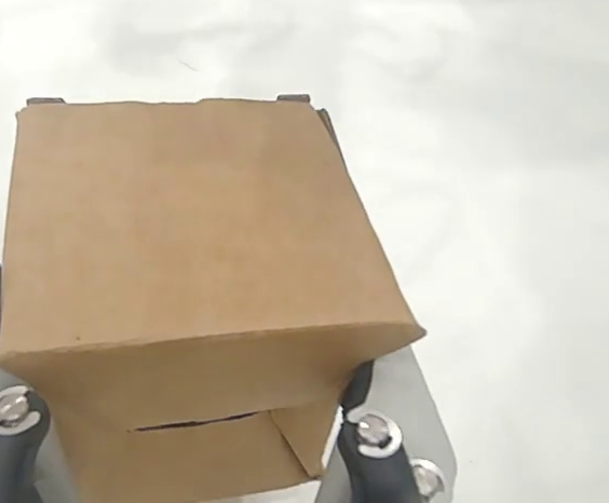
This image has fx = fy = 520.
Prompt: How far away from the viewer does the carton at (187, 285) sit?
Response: Around 4 inches.

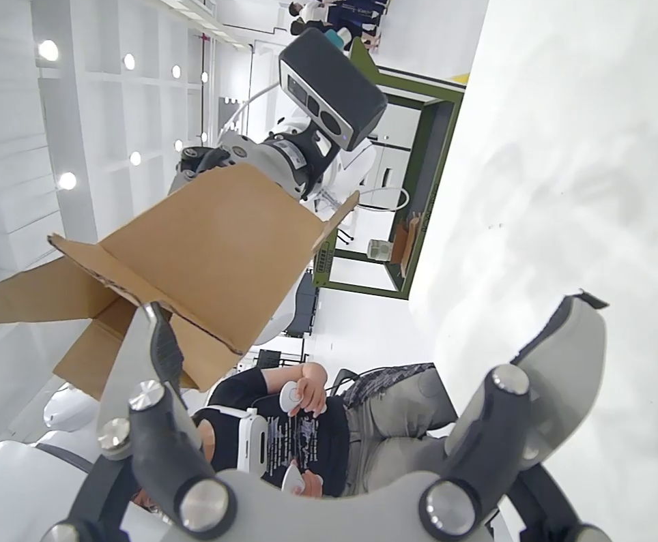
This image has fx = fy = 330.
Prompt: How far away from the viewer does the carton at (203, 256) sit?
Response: Around 6 inches.

